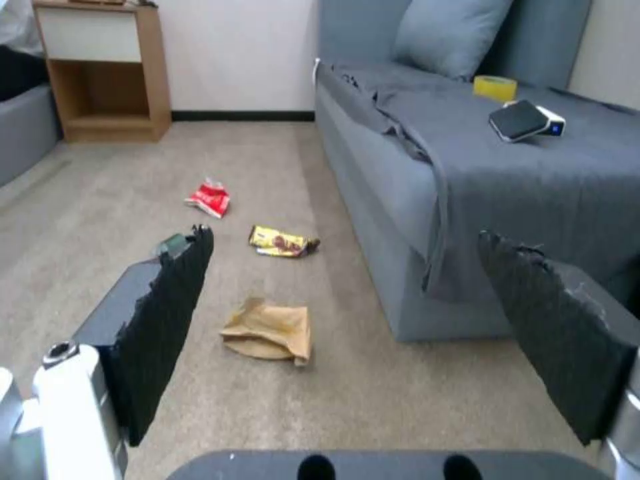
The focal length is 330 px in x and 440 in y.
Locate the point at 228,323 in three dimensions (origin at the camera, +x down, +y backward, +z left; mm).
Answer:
(125, -651, 188)

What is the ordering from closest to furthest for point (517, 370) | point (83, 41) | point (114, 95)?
point (517, 370) → point (83, 41) → point (114, 95)

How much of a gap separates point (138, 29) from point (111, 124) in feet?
1.194

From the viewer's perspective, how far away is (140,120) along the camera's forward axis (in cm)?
154.9

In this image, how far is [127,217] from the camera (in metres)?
1.024

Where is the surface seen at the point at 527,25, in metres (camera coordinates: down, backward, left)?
(-0.569, -1.131, -0.722)

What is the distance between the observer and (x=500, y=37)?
123.4 cm

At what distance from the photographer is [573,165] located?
55.3 centimetres

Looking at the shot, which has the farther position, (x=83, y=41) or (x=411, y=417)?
(x=83, y=41)

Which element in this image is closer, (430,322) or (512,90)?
(430,322)

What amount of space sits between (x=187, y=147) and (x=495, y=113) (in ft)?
4.290

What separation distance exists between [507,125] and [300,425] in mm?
615

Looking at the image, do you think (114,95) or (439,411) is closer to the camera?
(439,411)

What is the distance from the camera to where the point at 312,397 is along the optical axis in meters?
0.585

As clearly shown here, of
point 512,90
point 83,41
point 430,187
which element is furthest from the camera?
point 83,41

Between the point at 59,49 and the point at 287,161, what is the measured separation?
1034mm

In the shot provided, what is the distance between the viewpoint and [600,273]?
23.89 inches

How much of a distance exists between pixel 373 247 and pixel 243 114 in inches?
53.92

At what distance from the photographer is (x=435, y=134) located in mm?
633

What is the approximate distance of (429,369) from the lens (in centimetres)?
64.6

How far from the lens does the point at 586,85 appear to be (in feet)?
3.540

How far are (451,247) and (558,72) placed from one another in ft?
3.094

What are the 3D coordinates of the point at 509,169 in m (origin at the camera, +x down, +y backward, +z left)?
(-0.087, -0.527, -0.307)
